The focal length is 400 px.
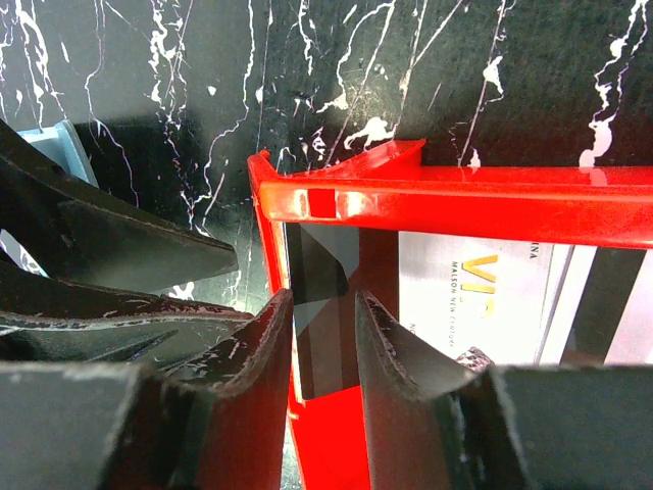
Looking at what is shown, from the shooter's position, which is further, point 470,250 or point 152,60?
point 152,60

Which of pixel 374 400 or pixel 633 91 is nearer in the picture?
pixel 374 400

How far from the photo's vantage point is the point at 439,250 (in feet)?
0.494

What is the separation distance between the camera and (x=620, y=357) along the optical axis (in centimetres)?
13.7

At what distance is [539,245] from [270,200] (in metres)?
0.092

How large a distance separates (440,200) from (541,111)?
0.248 feet

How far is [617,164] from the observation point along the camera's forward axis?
0.130 metres

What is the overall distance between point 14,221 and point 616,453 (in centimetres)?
18.3

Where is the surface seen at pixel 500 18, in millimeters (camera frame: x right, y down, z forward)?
(56, -76, 130)

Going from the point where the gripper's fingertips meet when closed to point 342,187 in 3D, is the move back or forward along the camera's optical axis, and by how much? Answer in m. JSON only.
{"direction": "back", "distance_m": 0.050}

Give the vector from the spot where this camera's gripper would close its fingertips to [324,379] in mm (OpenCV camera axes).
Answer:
(-1, 33, 12)

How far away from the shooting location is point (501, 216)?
82 millimetres

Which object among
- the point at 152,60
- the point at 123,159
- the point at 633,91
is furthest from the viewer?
the point at 123,159

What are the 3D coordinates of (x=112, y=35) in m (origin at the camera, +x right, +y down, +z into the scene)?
(-0.110, -0.108, 0.200)

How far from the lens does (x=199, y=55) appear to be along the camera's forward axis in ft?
0.600

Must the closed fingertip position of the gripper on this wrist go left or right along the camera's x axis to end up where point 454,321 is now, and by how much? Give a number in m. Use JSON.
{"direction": "right", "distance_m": 0.051}

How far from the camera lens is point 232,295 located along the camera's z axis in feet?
0.759

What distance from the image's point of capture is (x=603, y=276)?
0.423 ft

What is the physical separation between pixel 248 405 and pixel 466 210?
5.8 centimetres

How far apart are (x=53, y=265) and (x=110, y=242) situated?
0.084ft

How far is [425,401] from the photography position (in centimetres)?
4.5

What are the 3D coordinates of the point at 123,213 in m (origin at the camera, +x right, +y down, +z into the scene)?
(-0.084, -0.014, 0.161)

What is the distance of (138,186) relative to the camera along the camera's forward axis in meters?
0.232

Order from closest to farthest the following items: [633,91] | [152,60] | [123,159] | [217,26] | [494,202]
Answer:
[494,202] < [633,91] < [217,26] < [152,60] < [123,159]

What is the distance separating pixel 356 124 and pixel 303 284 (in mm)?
69

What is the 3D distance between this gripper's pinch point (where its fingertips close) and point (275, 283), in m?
0.020

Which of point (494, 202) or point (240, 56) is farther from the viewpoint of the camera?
point (240, 56)
